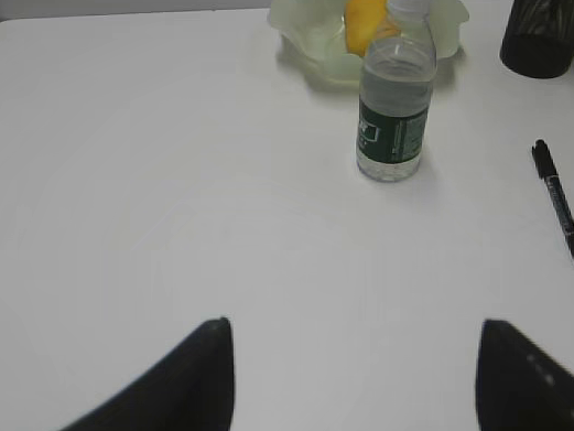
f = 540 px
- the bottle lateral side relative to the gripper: right
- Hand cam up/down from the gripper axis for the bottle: up
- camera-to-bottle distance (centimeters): 39.9
